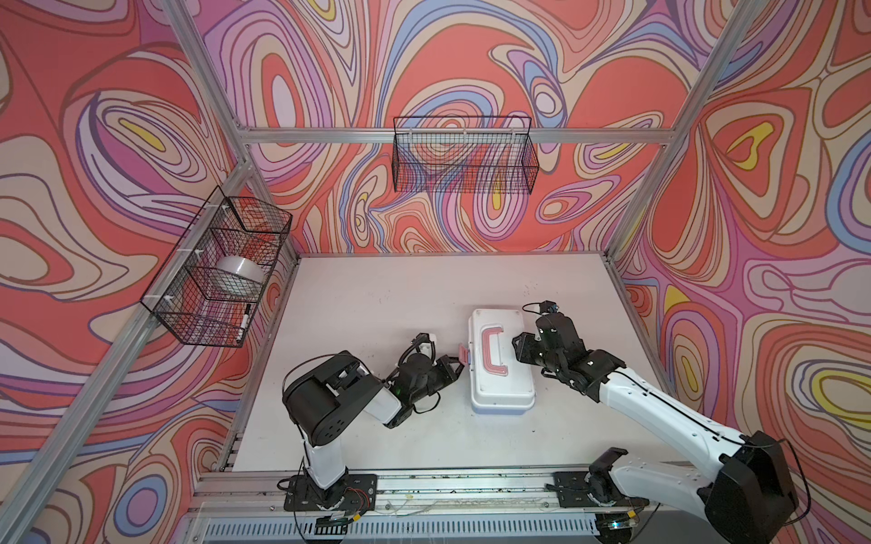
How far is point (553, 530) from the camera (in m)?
0.709
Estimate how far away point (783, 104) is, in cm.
64.8
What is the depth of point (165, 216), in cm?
68.9
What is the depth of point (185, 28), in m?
0.719
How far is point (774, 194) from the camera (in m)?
0.664
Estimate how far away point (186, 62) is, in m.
0.756
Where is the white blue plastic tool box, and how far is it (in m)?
(501, 383), 0.790 m
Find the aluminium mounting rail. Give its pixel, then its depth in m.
(512, 493), 0.758 m
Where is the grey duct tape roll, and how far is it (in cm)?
(247, 268), 75.1 cm
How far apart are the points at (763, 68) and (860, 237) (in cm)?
41.2
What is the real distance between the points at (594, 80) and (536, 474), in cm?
98.9
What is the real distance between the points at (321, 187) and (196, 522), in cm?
91.0
